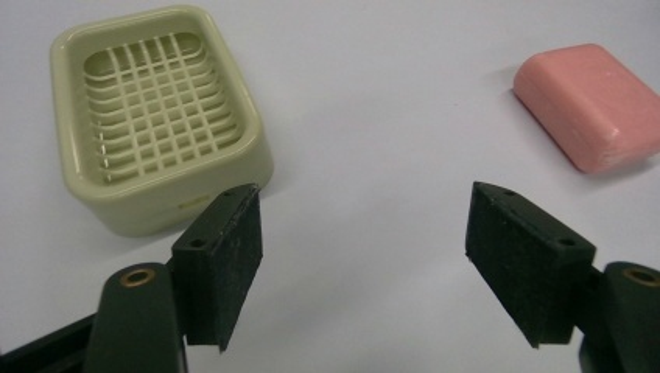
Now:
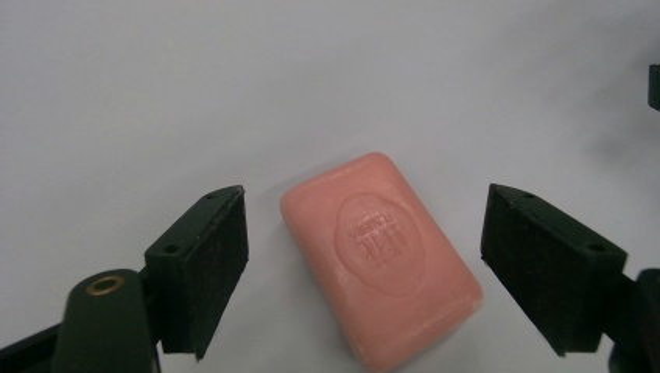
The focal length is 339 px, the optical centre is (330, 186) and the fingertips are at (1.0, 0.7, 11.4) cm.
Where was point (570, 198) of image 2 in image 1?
out of view
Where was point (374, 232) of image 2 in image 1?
[602, 82]
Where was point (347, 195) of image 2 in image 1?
[577, 62]
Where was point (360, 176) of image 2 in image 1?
[583, 53]
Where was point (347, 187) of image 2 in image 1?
[576, 58]
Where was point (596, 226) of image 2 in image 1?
out of view
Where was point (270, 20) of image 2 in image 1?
out of view
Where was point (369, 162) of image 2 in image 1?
[588, 47]
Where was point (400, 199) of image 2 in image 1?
[615, 69]
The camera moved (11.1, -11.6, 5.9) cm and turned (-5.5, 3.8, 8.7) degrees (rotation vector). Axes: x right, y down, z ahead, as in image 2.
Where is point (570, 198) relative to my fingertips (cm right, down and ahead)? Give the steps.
In image 1: out of view, so can't triangulate
Depth by eye ≈ 17.1 cm
Right of the camera ≈ 12.3 cm
Down from the camera ≈ 0.6 cm
Offset = (right, down, depth) − fingertips = (12.3, 0.6, 17.1) − (1.0, 0.7, 11.4) = (11.3, -0.1, 5.7) cm
Between the fingers? no
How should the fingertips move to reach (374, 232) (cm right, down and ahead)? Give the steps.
In image 1: (602, 82)
Lens distortion: small
Without the rotation = (602, 82) rotated by (5.5, -3.8, -8.7) degrees = (556, 13)
Disparity in y = 13 − 232 = -219 px
Pixels from centre = 13 − 186 = -173 px
Depth = (focal length × move down − pixels from centre × move ahead) ÷ disparity = (339 × (-11.6) − (-173) × 5.9) ÷ (-219) = (-3932.4 − (-1020.7)) ÷ (-219) = -2911.7 ÷ (-219) = 13.3 cm
Right of the camera = (x − centre x) × depth ÷ focal length = (374 − 330) × 13.3 ÷ 339 = 1.7 cm
Down from the camera = (y − centre y) × depth ÷ focal length = (232 − 186) × 13.3 ÷ 339 = 1.8 cm
Offset = (right, down, depth) − fingertips = (1.7, 1.8, 13.3) − (1.0, 0.7, 11.4) = (0.7, 1.1, 1.9) cm
Between the fingers? no
